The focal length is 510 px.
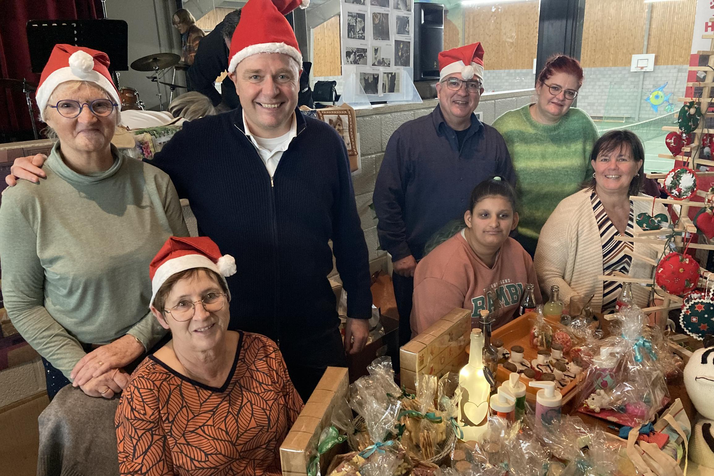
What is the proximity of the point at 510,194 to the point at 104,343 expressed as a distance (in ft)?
5.07

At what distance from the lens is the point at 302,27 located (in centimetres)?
459

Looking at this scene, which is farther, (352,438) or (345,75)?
(345,75)

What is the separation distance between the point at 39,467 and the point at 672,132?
228 centimetres

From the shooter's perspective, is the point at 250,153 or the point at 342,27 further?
the point at 342,27

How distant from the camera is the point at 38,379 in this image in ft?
8.39

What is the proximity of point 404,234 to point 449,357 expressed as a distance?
1.13m

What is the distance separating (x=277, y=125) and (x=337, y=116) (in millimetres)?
1530

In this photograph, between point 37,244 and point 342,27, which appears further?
point 342,27

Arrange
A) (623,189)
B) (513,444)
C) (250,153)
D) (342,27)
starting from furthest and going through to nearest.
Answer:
(342,27) → (623,189) → (250,153) → (513,444)

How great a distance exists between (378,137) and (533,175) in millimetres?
1309

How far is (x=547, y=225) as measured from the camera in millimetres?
2338

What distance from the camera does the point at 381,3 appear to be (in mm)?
3459

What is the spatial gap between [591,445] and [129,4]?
577cm

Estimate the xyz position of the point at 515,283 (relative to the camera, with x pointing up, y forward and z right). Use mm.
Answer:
(-188, 2113, 650)

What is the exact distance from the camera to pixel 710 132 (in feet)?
5.67

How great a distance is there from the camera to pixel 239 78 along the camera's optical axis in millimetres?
1669

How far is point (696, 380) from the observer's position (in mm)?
1385

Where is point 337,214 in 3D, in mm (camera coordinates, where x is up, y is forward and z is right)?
(90, 1968, -73)

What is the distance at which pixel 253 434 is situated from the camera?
54.5 inches

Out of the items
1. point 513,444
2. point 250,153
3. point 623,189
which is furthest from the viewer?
point 623,189

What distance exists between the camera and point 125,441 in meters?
1.29

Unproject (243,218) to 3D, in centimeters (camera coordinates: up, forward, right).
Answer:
(6, 173, -38)
